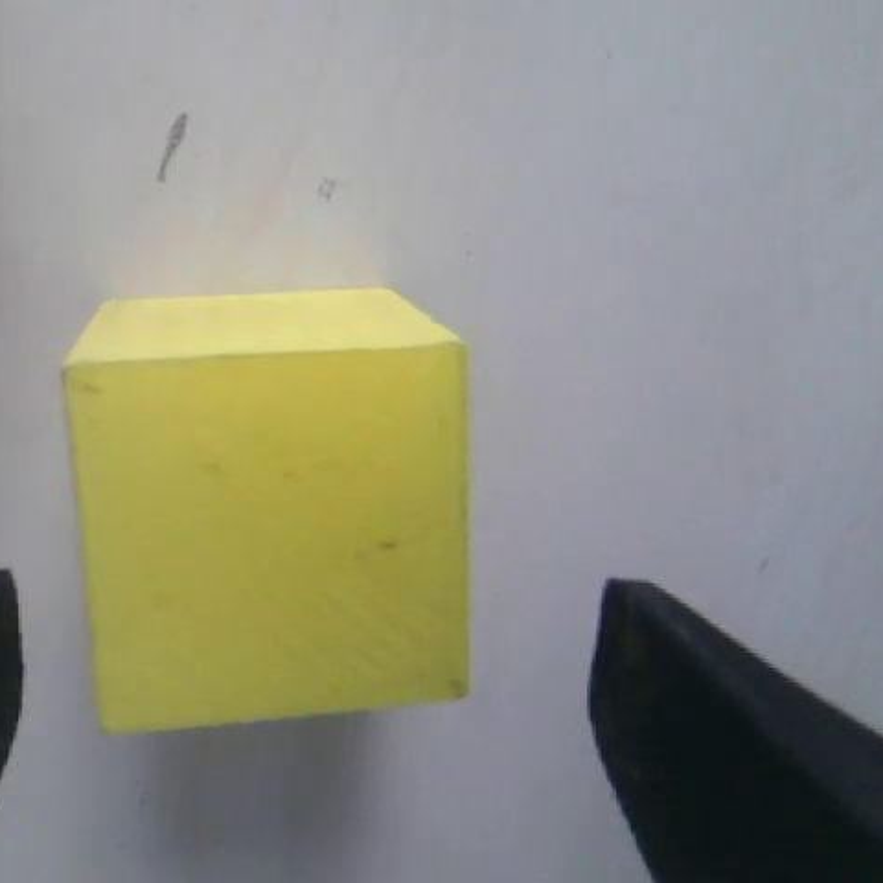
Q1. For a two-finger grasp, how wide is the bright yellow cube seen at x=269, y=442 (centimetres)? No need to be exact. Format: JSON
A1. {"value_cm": 6}

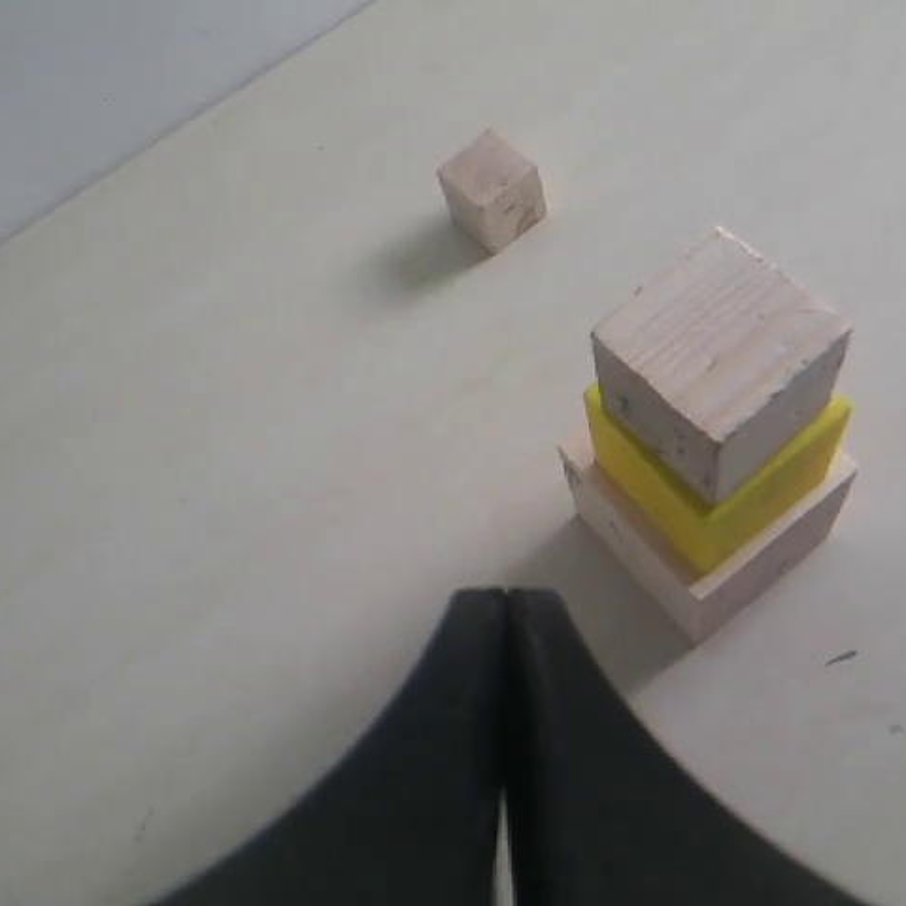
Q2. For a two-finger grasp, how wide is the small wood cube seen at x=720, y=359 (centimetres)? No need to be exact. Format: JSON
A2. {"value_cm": 6}

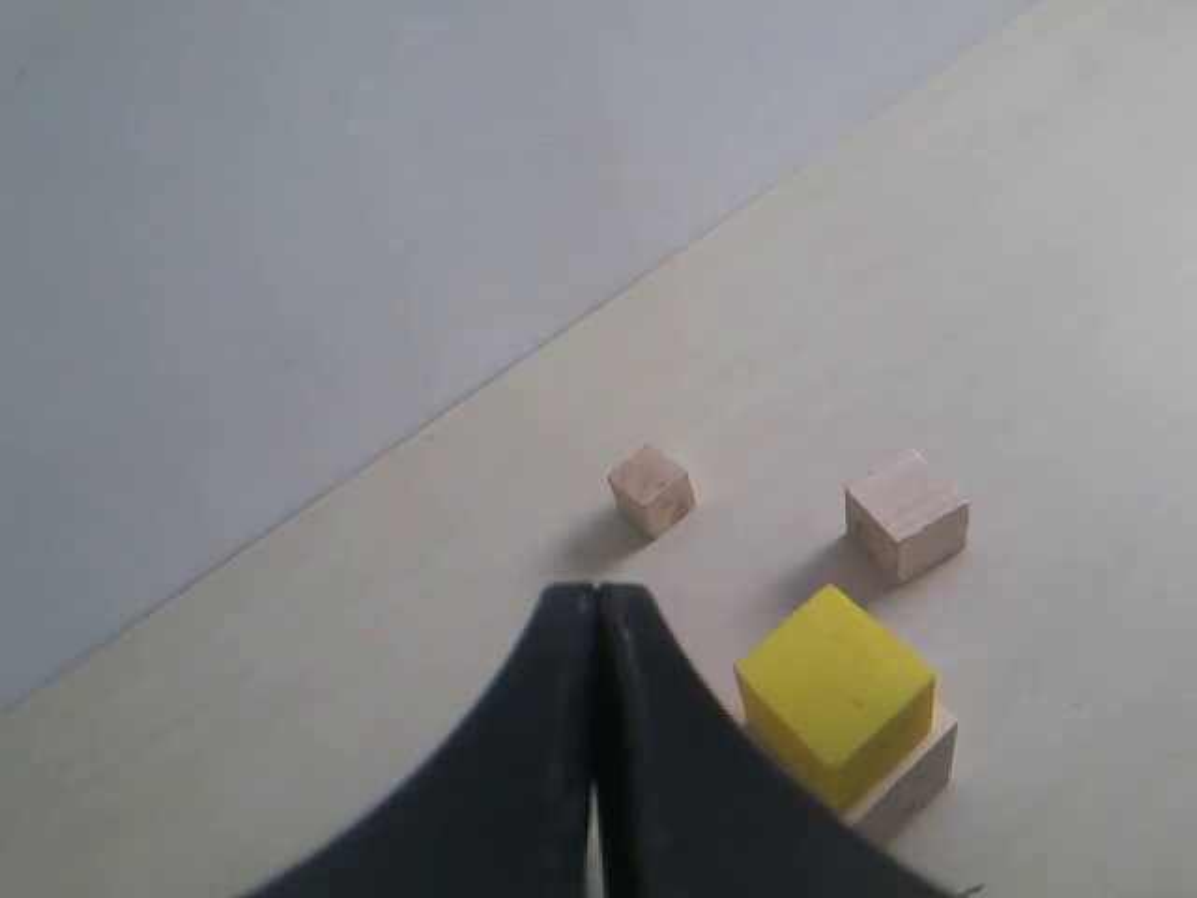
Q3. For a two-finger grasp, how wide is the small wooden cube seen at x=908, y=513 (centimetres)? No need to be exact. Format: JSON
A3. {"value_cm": 7}

